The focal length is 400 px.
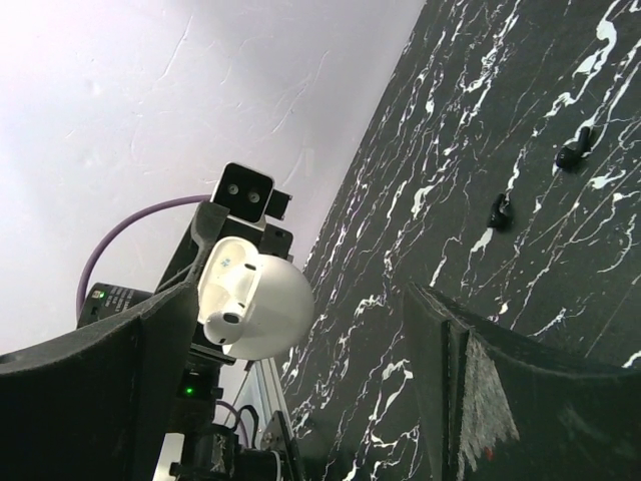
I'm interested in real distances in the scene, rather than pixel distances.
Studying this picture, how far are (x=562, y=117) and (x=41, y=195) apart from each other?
69.8cm

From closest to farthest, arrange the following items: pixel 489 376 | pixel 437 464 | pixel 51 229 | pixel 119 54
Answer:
1. pixel 489 376
2. pixel 437 464
3. pixel 119 54
4. pixel 51 229

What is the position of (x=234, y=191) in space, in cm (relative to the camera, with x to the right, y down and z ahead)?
(-6.9, -4.2, 31.5)

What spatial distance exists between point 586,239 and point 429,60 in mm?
395

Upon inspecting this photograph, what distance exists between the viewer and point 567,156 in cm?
28.4

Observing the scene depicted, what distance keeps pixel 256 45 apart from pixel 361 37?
0.176m

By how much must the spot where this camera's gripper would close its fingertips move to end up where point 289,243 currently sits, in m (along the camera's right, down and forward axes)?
(-0.015, -0.018, 0.139)

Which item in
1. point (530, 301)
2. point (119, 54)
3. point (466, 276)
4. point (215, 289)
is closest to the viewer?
point (215, 289)

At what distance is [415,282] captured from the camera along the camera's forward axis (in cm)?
41.1

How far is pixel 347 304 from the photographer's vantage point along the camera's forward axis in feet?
1.729

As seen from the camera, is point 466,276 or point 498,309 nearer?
point 498,309

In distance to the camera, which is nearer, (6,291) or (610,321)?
(610,321)

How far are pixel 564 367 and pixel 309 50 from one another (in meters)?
0.675

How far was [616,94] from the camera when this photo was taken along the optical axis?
0.275 meters

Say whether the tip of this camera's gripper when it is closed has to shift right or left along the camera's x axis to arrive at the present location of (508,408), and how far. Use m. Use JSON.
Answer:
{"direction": "right", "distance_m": 0.042}

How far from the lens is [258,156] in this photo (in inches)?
26.64

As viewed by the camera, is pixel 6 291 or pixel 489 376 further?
pixel 6 291

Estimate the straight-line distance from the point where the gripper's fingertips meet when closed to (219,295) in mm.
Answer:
43

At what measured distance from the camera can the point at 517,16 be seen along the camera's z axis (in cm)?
40.7

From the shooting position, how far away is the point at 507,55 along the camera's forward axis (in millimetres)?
400

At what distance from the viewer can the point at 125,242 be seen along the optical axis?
66.5 cm

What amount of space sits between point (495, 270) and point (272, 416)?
0.436 meters

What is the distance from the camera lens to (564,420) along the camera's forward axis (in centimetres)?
5.6

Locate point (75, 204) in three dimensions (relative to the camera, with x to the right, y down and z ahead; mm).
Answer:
(-395, -63, 627)

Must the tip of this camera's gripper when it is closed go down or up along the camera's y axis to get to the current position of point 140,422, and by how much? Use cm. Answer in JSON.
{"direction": "down", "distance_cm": 2.7}

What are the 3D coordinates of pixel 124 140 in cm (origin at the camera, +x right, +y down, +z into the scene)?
(-31.0, -16.3, 61.8)

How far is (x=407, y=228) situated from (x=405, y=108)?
0.214 meters
